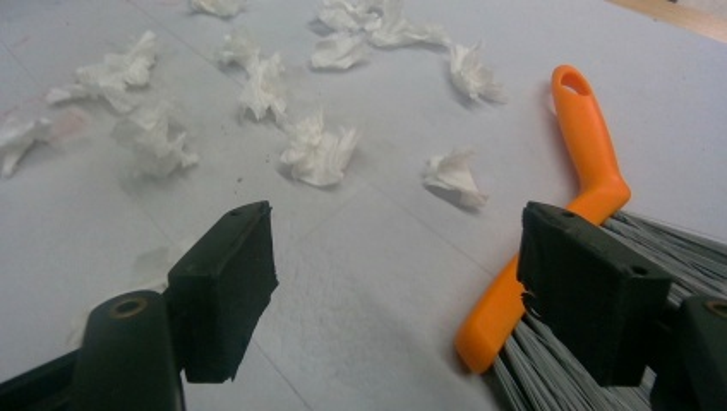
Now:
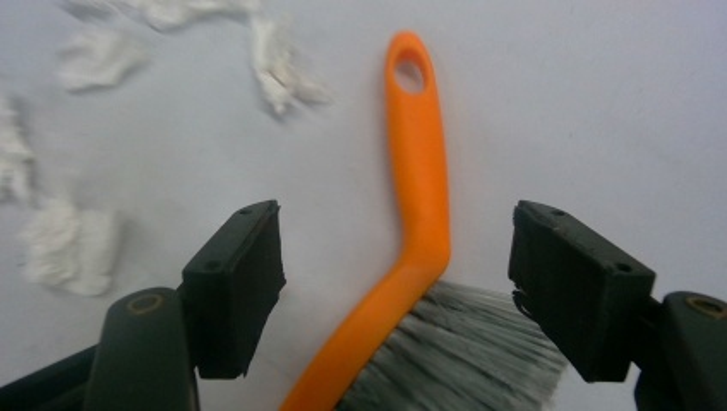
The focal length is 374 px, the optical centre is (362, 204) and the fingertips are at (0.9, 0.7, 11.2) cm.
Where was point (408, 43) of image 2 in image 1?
[570, 71]
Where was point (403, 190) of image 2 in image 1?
[577, 152]
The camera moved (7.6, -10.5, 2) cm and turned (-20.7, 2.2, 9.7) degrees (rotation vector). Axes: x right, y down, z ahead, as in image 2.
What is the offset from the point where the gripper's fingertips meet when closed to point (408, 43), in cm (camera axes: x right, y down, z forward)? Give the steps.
In image 1: (570, 71)
Lens distortion: small
Without the rotation = (570, 71) rotated by (20.7, -2.2, -9.7) degrees = (557, -151)
Shift in y = -151 - 43 = -194 px
Pixels from centre = -151 - 204 = -355 px
Depth = (focal length * move down - pixels from centre * move ahead) / shift = (374 * (-10.5) - (-355) * 2) / (-194) = (-3927 - (-710)) / (-194) = -3217 / (-194) = 16.6 cm
Right of the camera = (x - centre x) * depth / focal length = (408 - 362) * 16.6 / 374 = 2.0 cm
Down from the camera = (y - centre y) * depth / focal length = (43 - 204) * 16.6 / 374 = -7.1 cm
From the fingertips = (right, down, depth) - fingertips = (2.0, -7.1, 16.6) - (0.9, 0.7, 11.2) = (1.1, -7.8, 5.4) cm
Between the fingers? no
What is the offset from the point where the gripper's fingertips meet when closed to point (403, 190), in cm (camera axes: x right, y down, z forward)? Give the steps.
In image 1: (577, 152)
Lens distortion: small
Without the rotation = (577, 152) rotated by (20.7, -2.2, -9.7) degrees = (562, -38)
Shift in y = -38 - 190 = -228 px
Pixels from centre = -38 - 204 = -242 px
Depth = (focal length * move down - pixels from centre * move ahead) / shift = (374 * (-10.5) - (-242) * 2) / (-228) = (-3927 - (-484)) / (-228) = -3443 / (-228) = 15.1 cm
Right of the camera = (x - centre x) * depth / focal length = (403 - 362) * 15.1 / 374 = 1.7 cm
Down from the camera = (y - centre y) * depth / focal length = (190 - 204) * 15.1 / 374 = -0.6 cm
From the fingertips = (right, down, depth) - fingertips = (1.7, -0.6, 15.1) - (0.9, 0.7, 11.2) = (0.8, -1.3, 3.9) cm
Between the fingers? no
